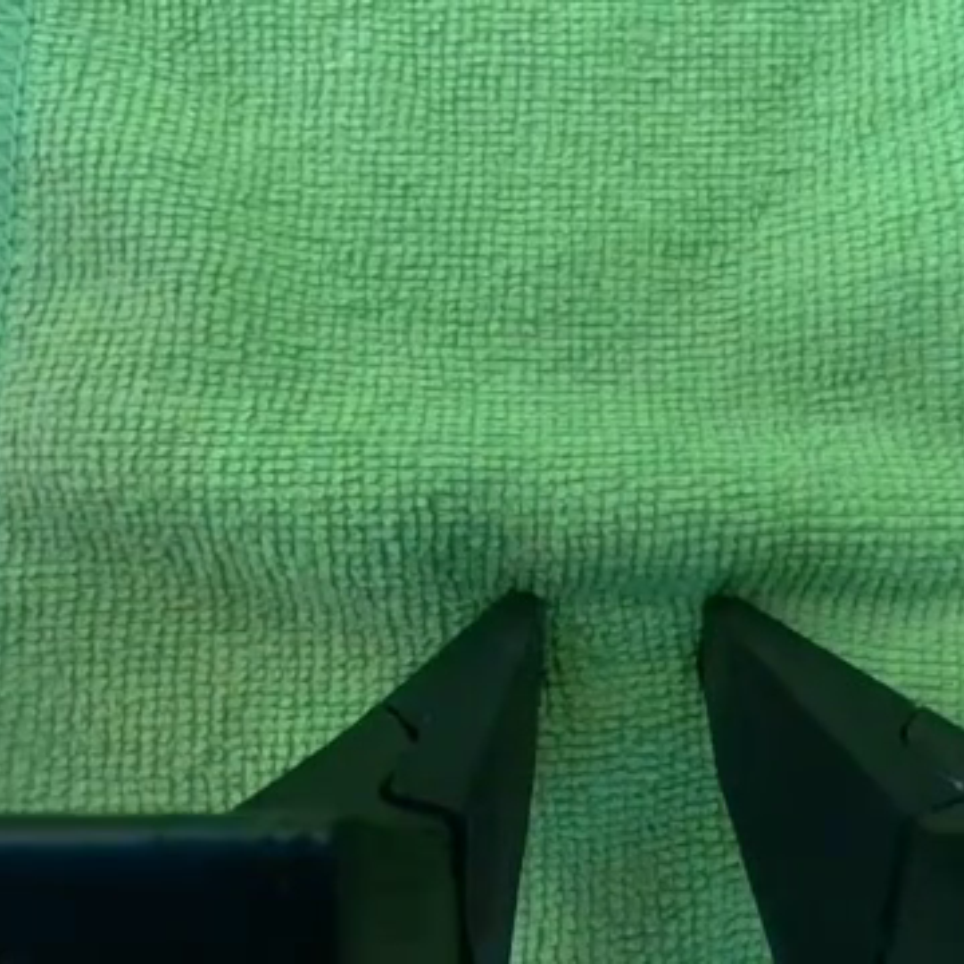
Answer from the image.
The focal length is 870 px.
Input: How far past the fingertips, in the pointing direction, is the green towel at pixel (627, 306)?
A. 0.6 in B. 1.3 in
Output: A
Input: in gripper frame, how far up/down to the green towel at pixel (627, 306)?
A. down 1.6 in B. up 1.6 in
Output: B
